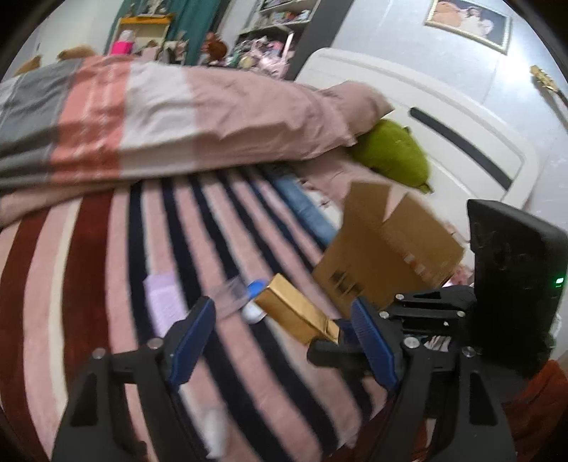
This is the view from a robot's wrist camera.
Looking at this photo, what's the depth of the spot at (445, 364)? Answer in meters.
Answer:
0.060 m.
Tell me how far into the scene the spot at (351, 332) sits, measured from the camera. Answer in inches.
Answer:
5.4 in.
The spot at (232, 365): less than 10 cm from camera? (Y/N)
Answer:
N.
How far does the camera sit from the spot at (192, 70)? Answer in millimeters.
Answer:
427 mm.
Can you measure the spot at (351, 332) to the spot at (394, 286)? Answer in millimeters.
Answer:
124 mm.
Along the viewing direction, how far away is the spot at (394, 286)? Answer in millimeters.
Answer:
229 mm.
